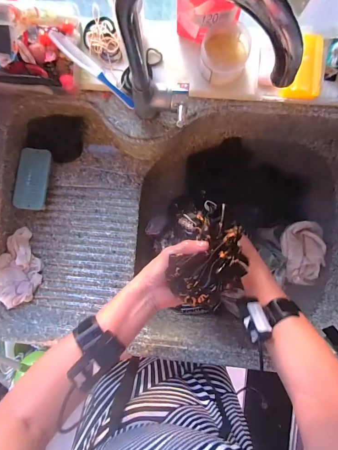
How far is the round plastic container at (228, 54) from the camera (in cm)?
48.8
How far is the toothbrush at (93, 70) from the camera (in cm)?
50.4
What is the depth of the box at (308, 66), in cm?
48.6
